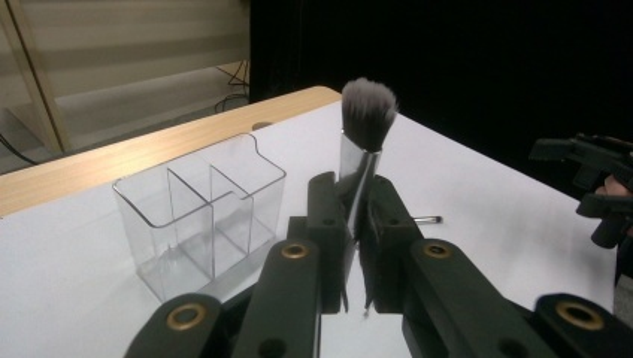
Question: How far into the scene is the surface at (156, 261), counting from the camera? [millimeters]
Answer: 229 millimeters

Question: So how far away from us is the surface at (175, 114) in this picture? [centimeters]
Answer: 174.8 centimeters

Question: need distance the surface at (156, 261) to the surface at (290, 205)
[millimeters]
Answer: 186 millimeters

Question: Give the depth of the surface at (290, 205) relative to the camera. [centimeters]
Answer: 39.3 centimeters

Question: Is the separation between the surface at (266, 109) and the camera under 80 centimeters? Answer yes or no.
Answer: Yes

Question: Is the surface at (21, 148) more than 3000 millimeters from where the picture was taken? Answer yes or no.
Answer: No

